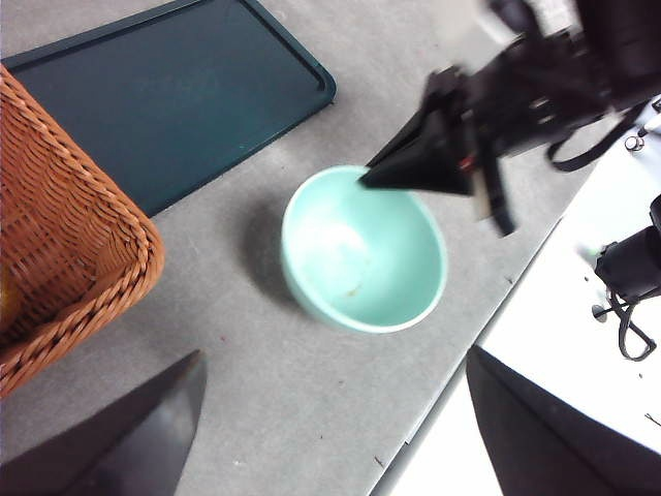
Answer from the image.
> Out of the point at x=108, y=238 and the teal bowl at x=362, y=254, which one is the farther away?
teal bowl at x=362, y=254
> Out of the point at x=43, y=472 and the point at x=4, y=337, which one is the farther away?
point at x=4, y=337
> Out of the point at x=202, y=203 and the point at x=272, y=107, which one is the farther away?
point at x=272, y=107
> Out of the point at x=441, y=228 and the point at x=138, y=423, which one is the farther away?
point at x=441, y=228
